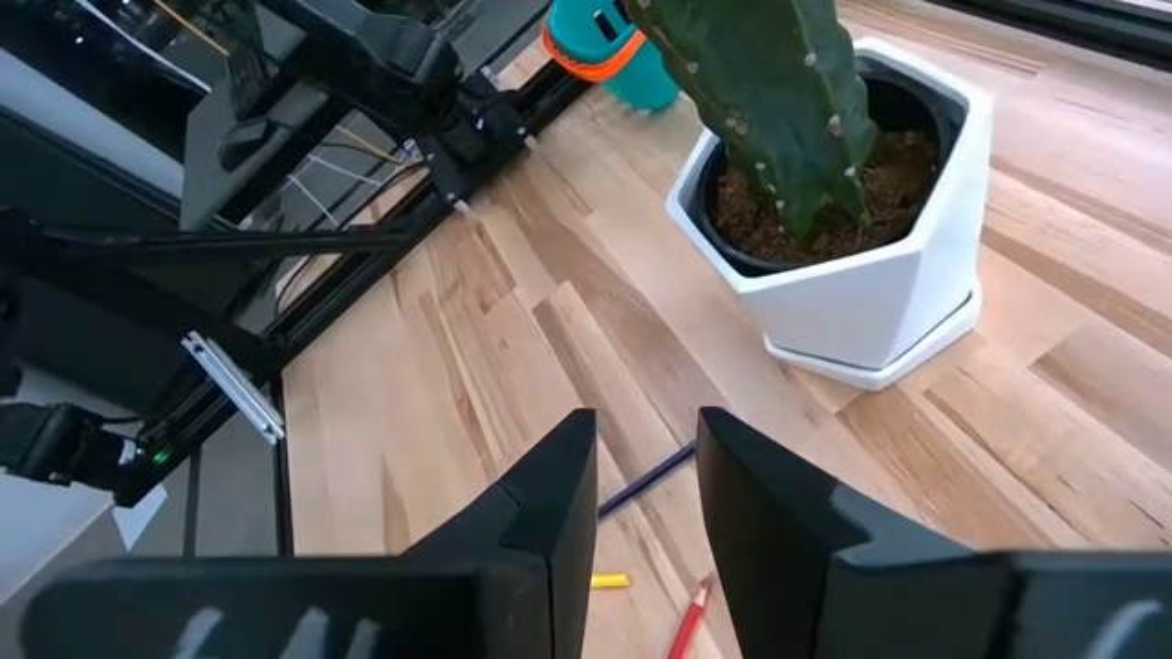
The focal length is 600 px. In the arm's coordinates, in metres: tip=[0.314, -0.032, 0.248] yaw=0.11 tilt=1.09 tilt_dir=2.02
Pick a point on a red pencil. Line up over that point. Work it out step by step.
Red pencil: at (693, 614)
Spot straight below the gripper: (902, 635)
Offset right in the image ≈ -0.106 m
Offset up in the image ≈ 0.019 m
Image right, in the arm's axes = (cos(yaw), sin(yaw)) = (cos(0.11), sin(0.11)) = (0.994, 0.110)
Image up, in the arm's axes = (-sin(yaw), cos(yaw)) = (-0.110, 0.994)
Move = offset right × image right + offset up × image up = -0.106 × (0.994, 0.110) + 0.019 × (-0.110, 0.994) = (-0.107, 0.007) m
Goal = tip + move = (0.314, -0.032) + (-0.107, 0.007) = (0.207, -0.025) m
Length of the move = √((-0.107)² + 0.007²) = 0.107 m
Lined up before moving (within 0.02 m)? 0.107 ≥ 0.02, so no
